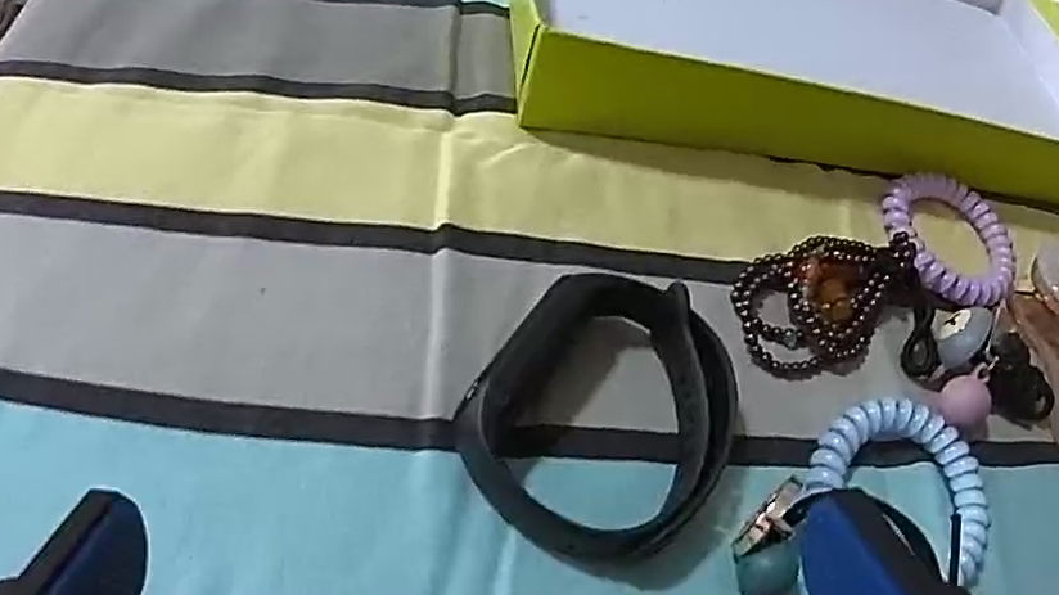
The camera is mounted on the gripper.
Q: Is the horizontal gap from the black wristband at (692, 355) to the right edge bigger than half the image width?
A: no
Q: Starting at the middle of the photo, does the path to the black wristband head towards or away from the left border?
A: away from
